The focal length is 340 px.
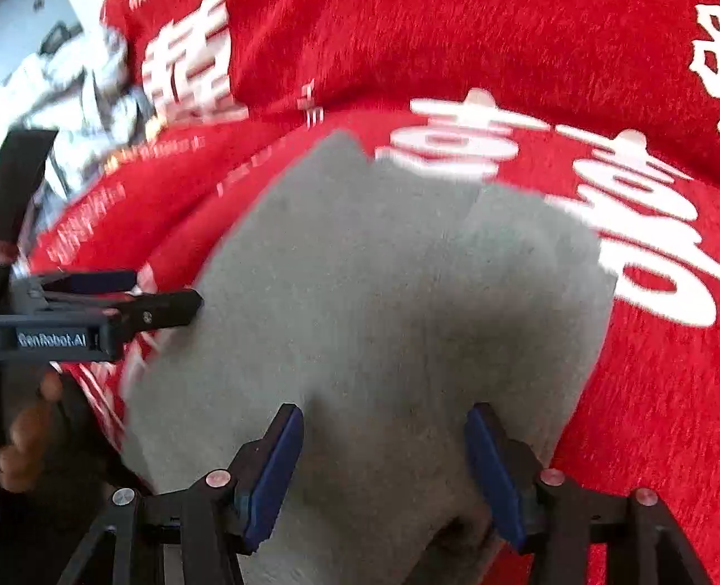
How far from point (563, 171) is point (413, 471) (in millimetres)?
286

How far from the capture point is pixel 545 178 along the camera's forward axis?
0.833ft

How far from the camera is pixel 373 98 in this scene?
0.425m

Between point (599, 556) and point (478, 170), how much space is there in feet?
0.958

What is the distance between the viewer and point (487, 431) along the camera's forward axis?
0.089 meters

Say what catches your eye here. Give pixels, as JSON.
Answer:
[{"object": "red blanket", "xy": [504, 28]}]

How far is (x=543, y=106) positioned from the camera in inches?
12.26

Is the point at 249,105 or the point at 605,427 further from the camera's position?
the point at 249,105

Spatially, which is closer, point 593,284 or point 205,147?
point 593,284

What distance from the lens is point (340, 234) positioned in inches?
7.55

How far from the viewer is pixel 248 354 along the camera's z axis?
153 millimetres

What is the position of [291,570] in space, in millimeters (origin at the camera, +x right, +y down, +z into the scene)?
(-27, 98, 91)

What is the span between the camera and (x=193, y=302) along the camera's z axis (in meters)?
0.167

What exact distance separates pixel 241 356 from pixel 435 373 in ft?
0.293

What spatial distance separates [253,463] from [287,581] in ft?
0.194

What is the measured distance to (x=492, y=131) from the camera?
33.2 cm

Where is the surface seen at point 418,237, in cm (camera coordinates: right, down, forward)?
(3.0, -2.9, 17.6)

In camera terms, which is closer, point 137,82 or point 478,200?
point 478,200
